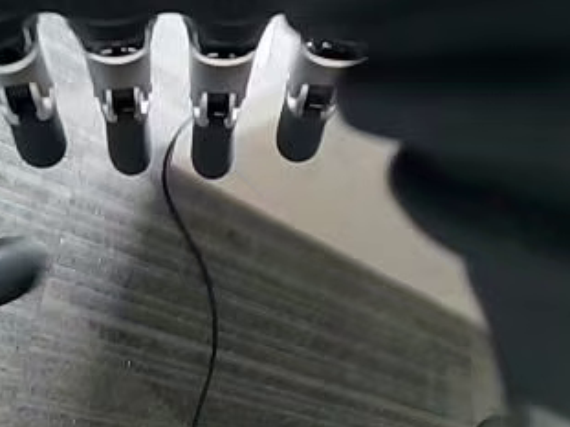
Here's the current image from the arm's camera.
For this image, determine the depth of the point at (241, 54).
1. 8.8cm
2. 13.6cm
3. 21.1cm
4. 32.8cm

2

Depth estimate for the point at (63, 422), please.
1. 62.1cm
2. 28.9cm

1

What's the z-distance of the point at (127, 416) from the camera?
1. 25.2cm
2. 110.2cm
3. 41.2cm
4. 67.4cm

4

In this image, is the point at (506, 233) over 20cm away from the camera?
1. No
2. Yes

1

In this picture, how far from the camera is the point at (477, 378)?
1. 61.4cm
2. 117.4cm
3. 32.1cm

2

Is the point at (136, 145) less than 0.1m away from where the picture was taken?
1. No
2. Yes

1

